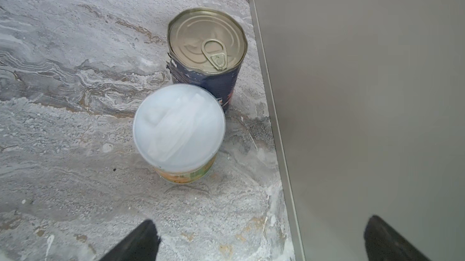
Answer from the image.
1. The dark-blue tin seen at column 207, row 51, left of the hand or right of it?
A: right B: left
B
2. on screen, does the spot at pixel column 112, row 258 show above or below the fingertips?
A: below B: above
A
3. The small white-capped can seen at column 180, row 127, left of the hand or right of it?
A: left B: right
A
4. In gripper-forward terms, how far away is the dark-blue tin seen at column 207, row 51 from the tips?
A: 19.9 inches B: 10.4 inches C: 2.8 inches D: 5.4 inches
D
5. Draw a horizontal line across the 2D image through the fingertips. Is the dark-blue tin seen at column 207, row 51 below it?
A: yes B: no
B
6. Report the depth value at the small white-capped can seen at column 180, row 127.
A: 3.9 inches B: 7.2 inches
B
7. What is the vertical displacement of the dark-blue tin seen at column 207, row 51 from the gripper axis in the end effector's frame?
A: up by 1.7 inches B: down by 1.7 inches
A
